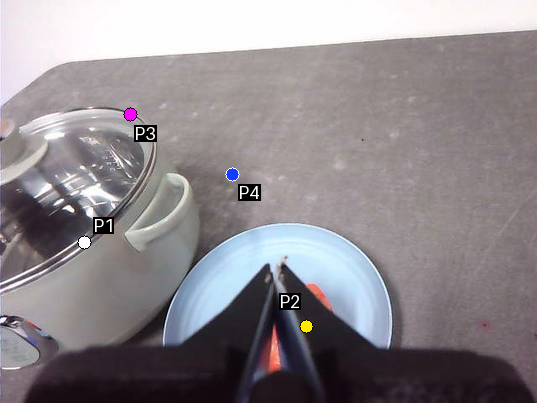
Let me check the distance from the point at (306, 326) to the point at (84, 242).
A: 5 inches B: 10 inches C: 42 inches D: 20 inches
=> B
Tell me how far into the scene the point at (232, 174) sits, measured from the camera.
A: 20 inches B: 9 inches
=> A
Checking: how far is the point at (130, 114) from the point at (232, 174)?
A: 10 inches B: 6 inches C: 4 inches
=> B
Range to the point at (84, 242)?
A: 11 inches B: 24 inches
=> A
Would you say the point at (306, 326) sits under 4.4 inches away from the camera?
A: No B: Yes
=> B
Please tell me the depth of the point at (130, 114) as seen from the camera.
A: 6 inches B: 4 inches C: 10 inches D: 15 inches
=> D
